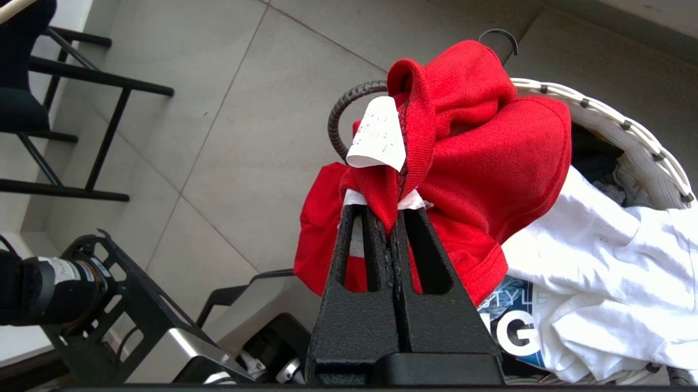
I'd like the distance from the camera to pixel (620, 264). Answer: Approx. 31.8 centimeters
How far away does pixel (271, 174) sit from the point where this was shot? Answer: Approx. 94.1 centimeters
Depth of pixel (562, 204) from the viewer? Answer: Approx. 34.1 centimeters
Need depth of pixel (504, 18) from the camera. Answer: Approx. 67.4 centimeters
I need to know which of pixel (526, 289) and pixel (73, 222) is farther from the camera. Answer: Pixel (73, 222)
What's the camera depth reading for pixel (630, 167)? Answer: Approx. 35.6 centimeters
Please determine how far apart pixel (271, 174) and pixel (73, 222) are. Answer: Approx. 97.4 centimeters
